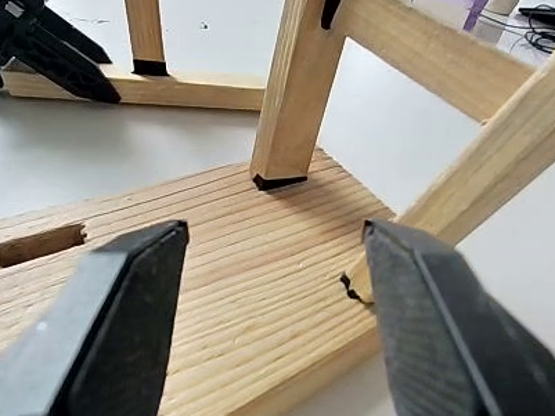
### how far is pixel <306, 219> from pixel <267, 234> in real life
0.026 m

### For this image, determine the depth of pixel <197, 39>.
0.440 m

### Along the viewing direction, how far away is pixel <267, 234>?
0.214 m

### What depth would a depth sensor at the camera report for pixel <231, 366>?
0.160 m

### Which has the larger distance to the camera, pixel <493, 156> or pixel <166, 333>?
pixel <493, 156>

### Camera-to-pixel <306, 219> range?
0.227 m

